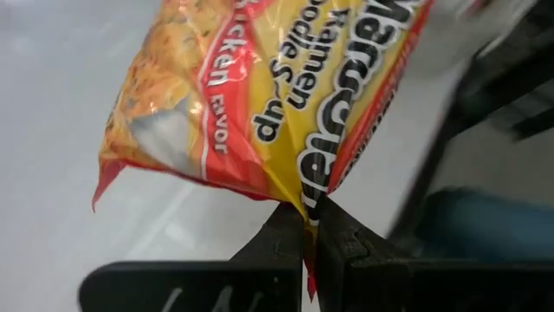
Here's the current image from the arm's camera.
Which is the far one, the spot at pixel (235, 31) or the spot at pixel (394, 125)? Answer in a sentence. Of the spot at pixel (235, 31) and the spot at pixel (394, 125), the more remote from the camera is the spot at pixel (394, 125).
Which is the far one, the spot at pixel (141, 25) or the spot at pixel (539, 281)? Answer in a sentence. Of the spot at pixel (141, 25) and the spot at pixel (539, 281), the more remote from the camera is the spot at pixel (141, 25).
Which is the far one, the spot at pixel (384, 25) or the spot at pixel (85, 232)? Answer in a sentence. Of the spot at pixel (384, 25) and the spot at pixel (85, 232), the more remote from the camera is the spot at pixel (85, 232).
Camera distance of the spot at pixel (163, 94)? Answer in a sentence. In camera coordinates, the spot at pixel (163, 94) has a depth of 89 millimeters.
